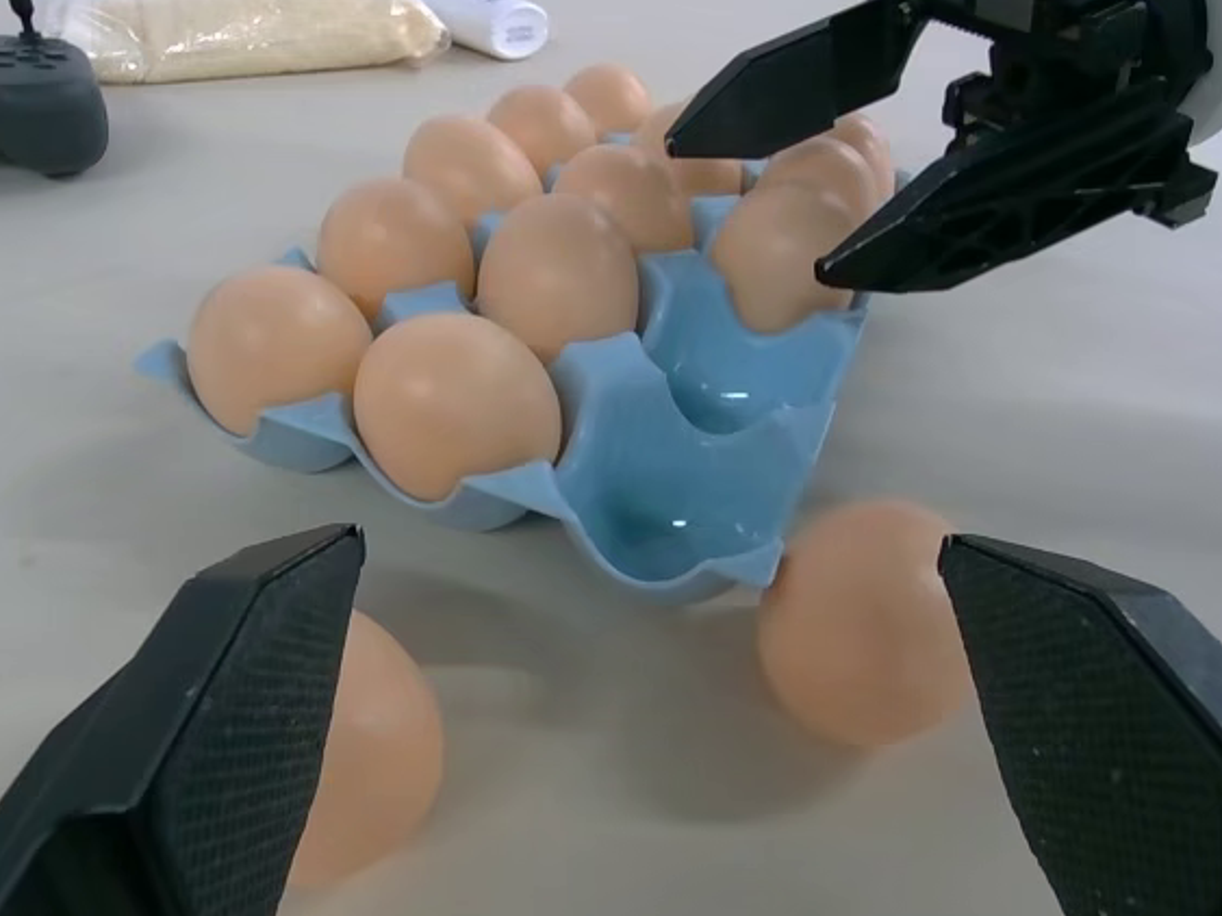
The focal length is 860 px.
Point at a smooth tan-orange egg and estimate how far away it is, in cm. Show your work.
Pixel: (862, 654)
Opposite edges: (842, 507), (875, 746)
Span in the image = sqrt((875 - 842)^2 + (746 - 507)^2) = 241 px
Actual span ≈ 4.2 cm
Distance from the camera = focal length * actual span / span in the image = 860 * 4.2 / 241 = 15.0 cm
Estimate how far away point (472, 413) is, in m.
0.168
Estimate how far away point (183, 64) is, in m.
0.400
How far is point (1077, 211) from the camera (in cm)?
18.0
